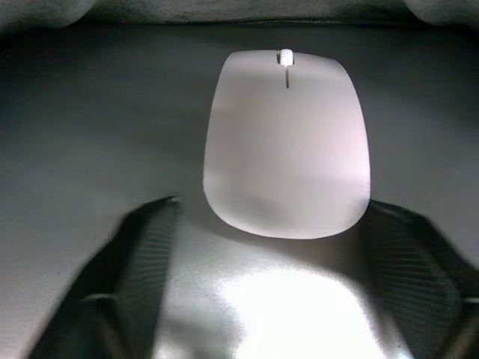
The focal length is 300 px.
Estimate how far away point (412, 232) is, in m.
0.071
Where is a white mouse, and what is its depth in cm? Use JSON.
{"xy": [287, 173], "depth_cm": 9.4}
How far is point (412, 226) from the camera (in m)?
0.072
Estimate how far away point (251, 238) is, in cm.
9.9
